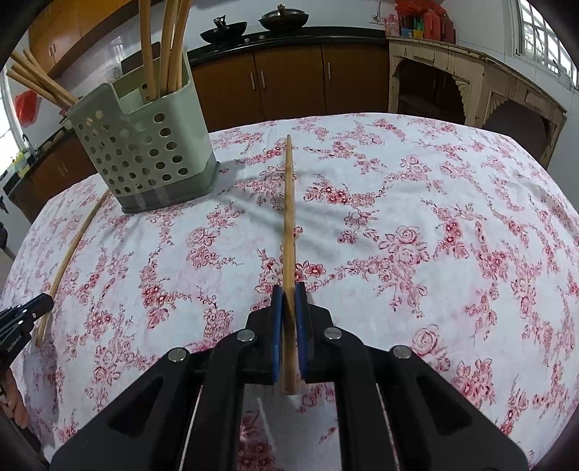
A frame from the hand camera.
Q: Work out how far the spot at pixel (400, 338) is from the camera's viewpoint.
A: Depth: 10.6 centimeters.
Q: From where this photo was taken, how far away is the spot at pixel (465, 209)?
A: The spot at pixel (465, 209) sits about 16.1 centimeters away.
Q: Straight-line distance, the spot at pixel (352, 70) to the spot at pixel (400, 338)?
A: I'd say 140.8 centimeters.
Q: Distance of the spot at pixel (168, 164) from the lens?
A: The camera is 17.7 centimeters from the spot at pixel (168, 164).
Q: Please give distance of the spot at pixel (168, 164) from the spot at pixel (273, 123).
A: Close to 18.9 centimeters.
Q: How do the spot at pixel (273, 123) and the spot at pixel (229, 95) compare, which is closer to the camera?
A: The spot at pixel (273, 123) is nearer the lens.
Q: Give me the range from the camera to the spot at pixel (352, 70).
A: 101.4 centimeters from the camera.
Q: For this image, is the spot at pixel (260, 266) less than 8.3 centimeters away from the camera?
A: Nope
